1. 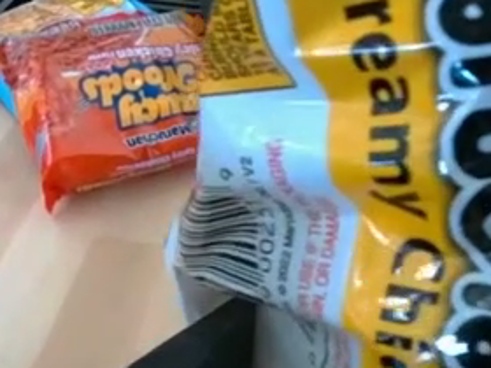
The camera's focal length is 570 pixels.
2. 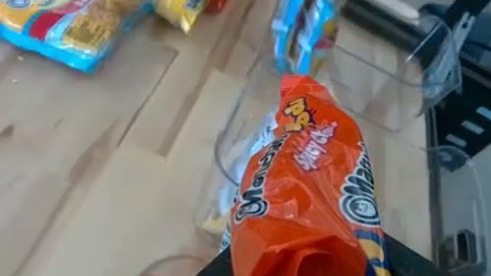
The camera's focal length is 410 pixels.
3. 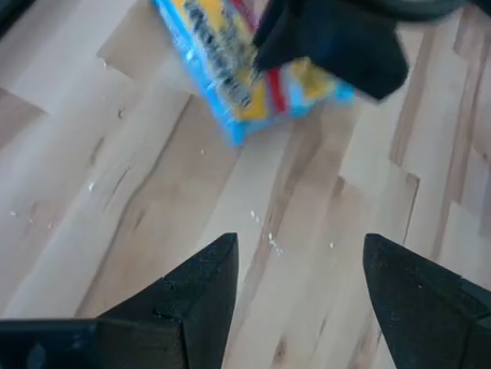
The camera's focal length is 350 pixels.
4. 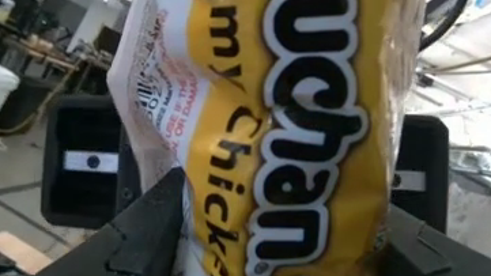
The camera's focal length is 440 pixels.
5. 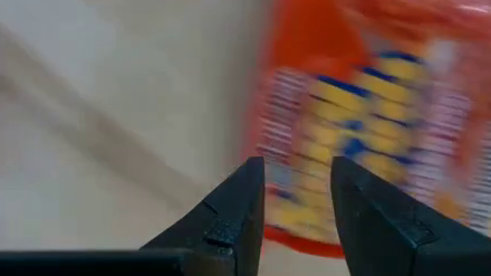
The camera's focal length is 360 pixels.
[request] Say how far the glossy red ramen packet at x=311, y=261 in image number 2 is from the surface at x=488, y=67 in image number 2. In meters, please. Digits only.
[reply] 0.870
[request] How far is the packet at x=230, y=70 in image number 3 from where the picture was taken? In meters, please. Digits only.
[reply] 0.273
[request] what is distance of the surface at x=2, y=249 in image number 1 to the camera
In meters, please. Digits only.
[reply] 0.336
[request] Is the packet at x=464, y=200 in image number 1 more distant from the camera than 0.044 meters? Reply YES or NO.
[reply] YES.
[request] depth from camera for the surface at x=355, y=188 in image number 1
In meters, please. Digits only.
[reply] 0.071
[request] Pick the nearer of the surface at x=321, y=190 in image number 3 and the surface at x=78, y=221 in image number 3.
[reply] surface at x=78, y=221 in image number 3
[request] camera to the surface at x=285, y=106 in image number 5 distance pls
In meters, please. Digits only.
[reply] 0.140
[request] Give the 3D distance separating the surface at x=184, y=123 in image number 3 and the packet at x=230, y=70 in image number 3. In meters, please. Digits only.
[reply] 0.055
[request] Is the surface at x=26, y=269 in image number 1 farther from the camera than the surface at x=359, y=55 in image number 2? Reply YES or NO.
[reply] NO.
